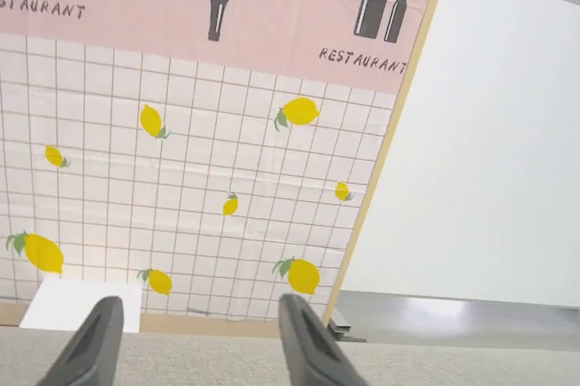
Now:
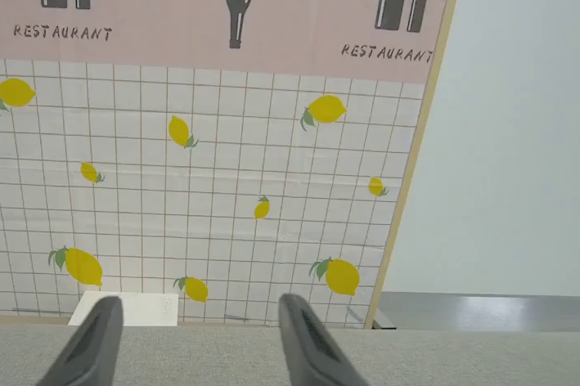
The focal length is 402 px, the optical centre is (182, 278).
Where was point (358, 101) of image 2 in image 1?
[332, 106]
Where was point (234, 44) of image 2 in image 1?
[212, 36]
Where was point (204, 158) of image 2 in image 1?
[176, 150]
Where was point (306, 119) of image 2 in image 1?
[280, 120]
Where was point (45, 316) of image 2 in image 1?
[1, 301]
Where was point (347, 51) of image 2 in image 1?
[324, 54]
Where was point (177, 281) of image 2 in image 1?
[141, 273]
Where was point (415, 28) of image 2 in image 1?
[392, 38]
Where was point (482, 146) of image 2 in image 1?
[442, 157]
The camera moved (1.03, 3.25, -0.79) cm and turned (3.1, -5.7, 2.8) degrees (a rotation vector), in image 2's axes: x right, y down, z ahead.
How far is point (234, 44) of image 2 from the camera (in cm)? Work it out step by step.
Match in image 1: (212, 36)
Lens distortion: small
Without the rotation = (212, 36) rotated by (-3.1, 5.7, -2.8) degrees = (240, 60)
Shift in y = 60 - 44 = 16 px
Pixels from centre = 60 - 278 = -218 px
Depth = (focal length * move down - pixels from centre * move ahead) / shift = (402 * 3.25 - (-218) * (-0.79)) / 16 = (1306.5 - 172.22) / 16 = 1134.28 / 16 = 70.9 cm
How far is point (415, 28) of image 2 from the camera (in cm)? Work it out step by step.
Match in image 1: (392, 38)
Lens distortion: too large to triangulate
Depth by eye ≈ 70.4 cm
